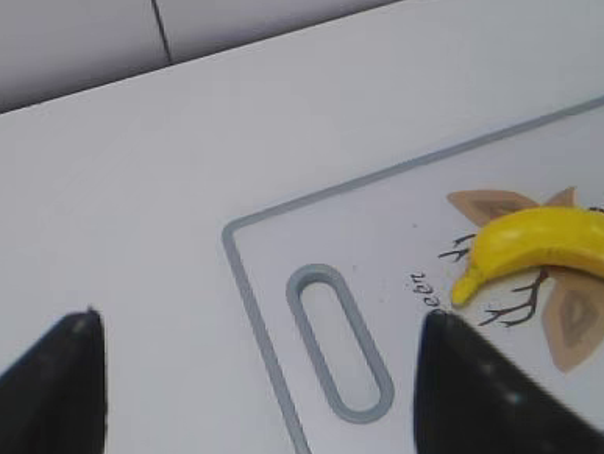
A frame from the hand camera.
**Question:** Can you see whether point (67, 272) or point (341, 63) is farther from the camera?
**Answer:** Point (341, 63)

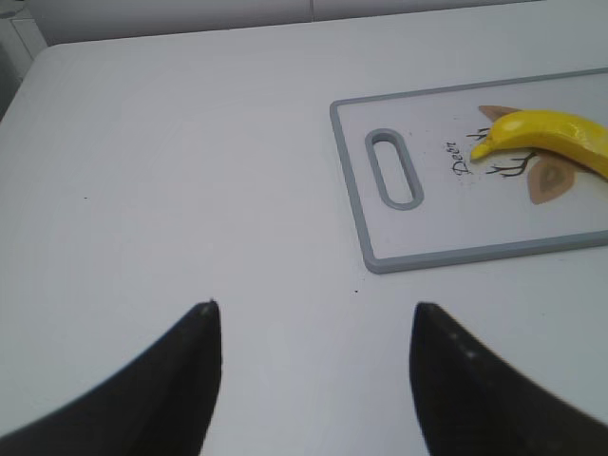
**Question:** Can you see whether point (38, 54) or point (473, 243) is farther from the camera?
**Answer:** Point (38, 54)

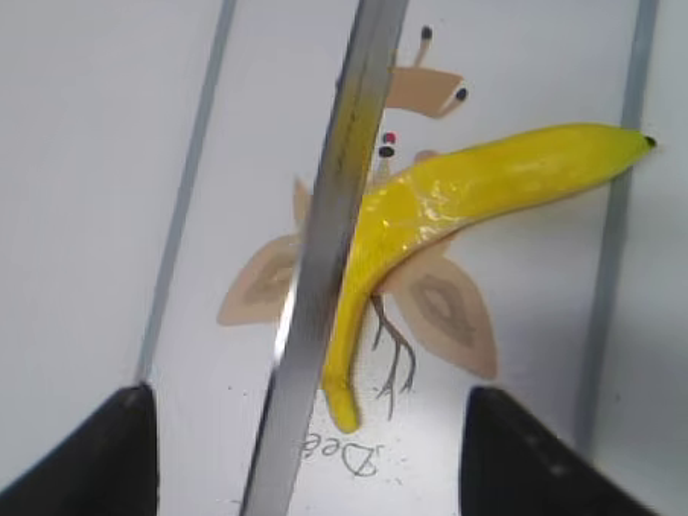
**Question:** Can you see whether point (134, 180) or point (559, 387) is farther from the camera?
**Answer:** Point (134, 180)

